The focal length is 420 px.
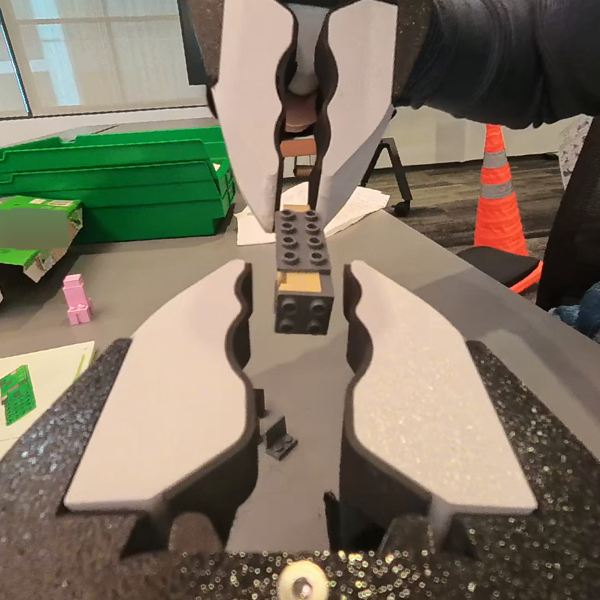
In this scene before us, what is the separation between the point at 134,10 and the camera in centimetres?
346.5

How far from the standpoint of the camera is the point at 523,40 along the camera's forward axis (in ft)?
1.03

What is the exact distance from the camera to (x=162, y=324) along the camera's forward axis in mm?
98

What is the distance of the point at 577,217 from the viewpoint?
62.8 centimetres

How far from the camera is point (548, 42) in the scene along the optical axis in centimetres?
31.1

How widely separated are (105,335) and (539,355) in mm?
338

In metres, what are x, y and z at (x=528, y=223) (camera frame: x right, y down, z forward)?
(1.417, -0.480, 2.643)

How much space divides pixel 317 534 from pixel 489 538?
14.9 centimetres

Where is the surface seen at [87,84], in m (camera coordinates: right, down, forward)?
(-1.842, -1.858, 3.612)

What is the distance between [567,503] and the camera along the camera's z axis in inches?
2.50

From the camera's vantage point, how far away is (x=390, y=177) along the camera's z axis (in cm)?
403.7

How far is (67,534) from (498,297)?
38.8 centimetres

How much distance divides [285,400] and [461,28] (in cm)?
27.7

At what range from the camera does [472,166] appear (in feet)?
14.13

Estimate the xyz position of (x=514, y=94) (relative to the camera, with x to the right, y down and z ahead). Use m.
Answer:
(0.170, -0.164, 0.335)

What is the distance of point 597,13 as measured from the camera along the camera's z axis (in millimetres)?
276
